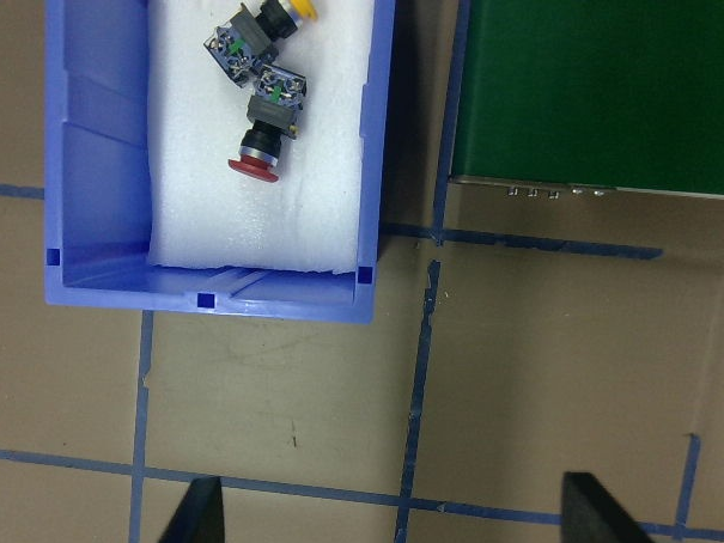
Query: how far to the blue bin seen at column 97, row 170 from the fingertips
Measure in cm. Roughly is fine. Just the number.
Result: 30
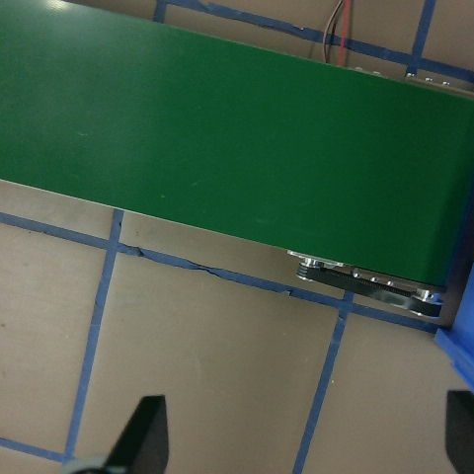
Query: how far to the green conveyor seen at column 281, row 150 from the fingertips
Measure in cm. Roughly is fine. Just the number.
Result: 24
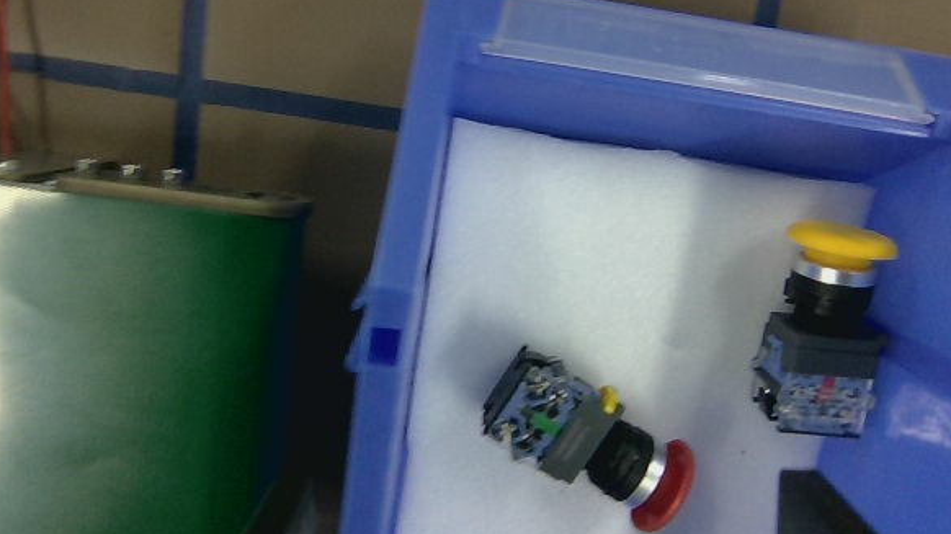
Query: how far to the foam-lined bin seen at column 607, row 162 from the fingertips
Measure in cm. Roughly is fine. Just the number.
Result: 16
